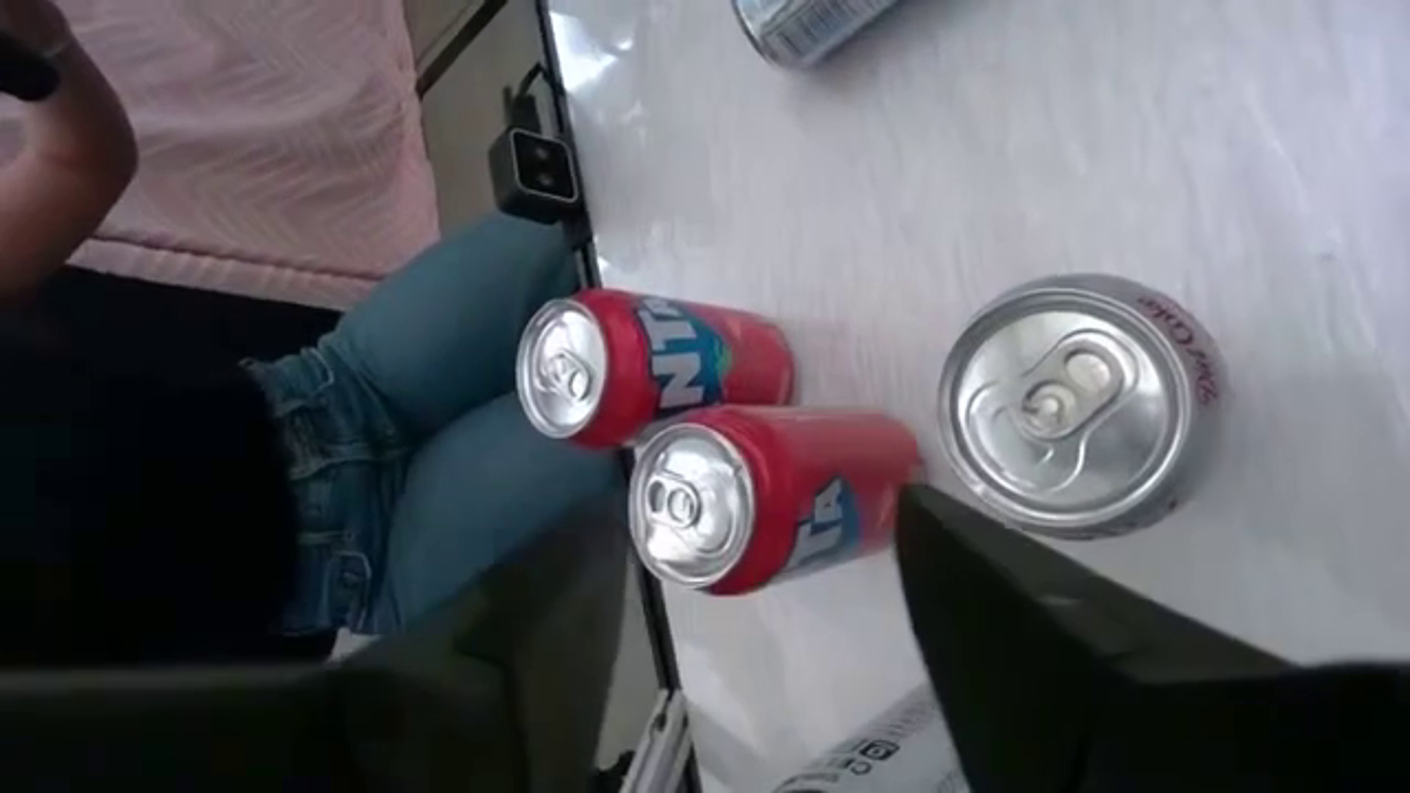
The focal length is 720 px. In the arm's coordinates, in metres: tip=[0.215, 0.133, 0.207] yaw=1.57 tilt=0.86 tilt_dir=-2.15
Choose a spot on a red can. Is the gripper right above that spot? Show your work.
Red can: at (765, 483)
Where the gripper would land: (998, 492)
Error right in the picture ≈ -0.071 m
Error up in the picture ≈ -0.001 m
Picture right, in the arm's axes = (cos(yaw), sin(yaw)) = (cos(1.57), sin(1.57)) = (0.001, 1.000)
Picture up, in the arm's axes = (-sin(yaw), cos(yaw)) = (-1.000, 0.001)
Move = error right · picture right + error up · picture up = -0.071 · (0.001, 1.000) + (-0.001) · (-1.000, 0.001) = (0.001, -0.071) m
Target = tip + move = (0.215, 0.133) + (0.001, -0.071) = (0.216, 0.062) m
Distance to move = √(0.001² + (-0.071)²) = 0.071 m
Lined up (within 0.02 m)? 0.071 ≥ 0.02, so no
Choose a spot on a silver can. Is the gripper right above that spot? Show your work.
Silver can: at (1085, 373)
Where the gripper would land: (998, 492)
Error right in the picture ≈ 0.020 m
Error up in the picture ≈ 0.027 m
Picture right, in the arm's axes = (cos(yaw), sin(yaw)) = (cos(1.57), sin(1.57)) = (0.001, 1.000)
Picture up, in the arm's axes = (-sin(yaw), cos(yaw)) = (-1.000, 0.001)
Move = error right · picture right + error up · picture up = 0.020 · (0.001, 1.000) + 0.027 · (-1.000, 0.001) = (-0.027, 0.020) m
Target = tip + move = (0.215, 0.133) + (-0.027, 0.020) = (0.188, 0.153) m
Distance to move = √((-0.027)² + 0.020²) = 0.034 m
Lined up (within 0.02 m)? 0.034 ≥ 0.02, so no
